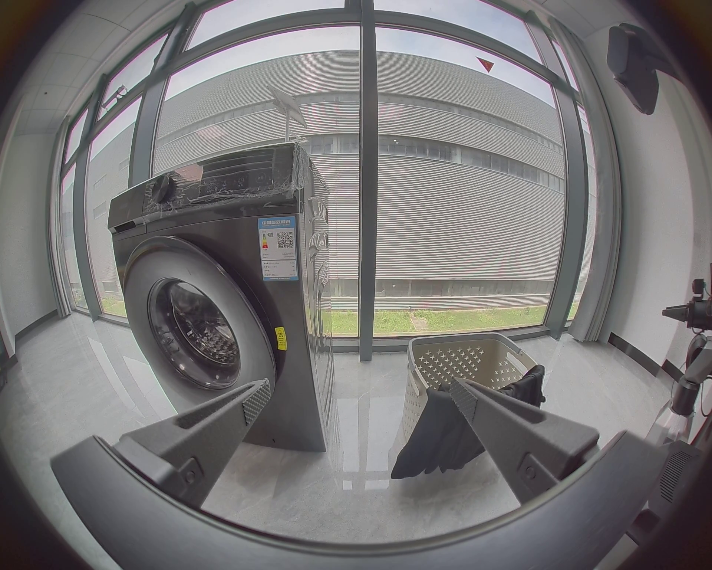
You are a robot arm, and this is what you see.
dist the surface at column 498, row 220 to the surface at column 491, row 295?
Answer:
roughly 0.465 metres
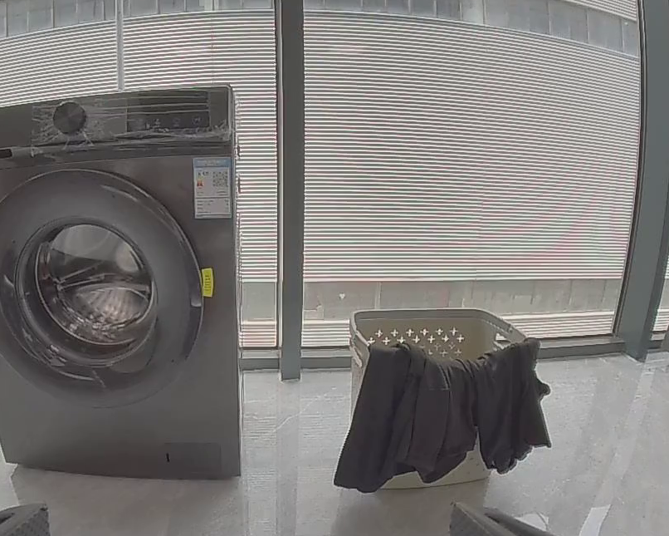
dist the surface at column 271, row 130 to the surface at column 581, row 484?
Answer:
roughly 1.318 metres
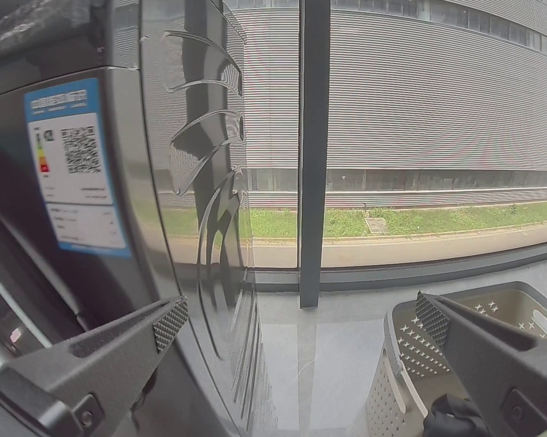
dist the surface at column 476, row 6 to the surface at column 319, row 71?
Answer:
roughly 0.685 metres
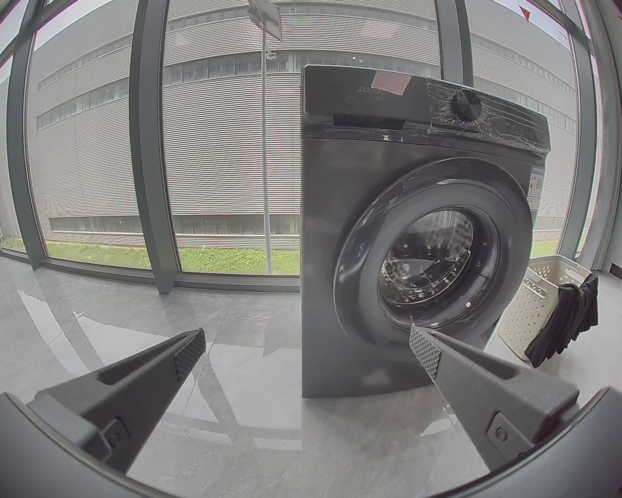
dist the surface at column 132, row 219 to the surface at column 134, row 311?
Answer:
roughly 0.519 metres
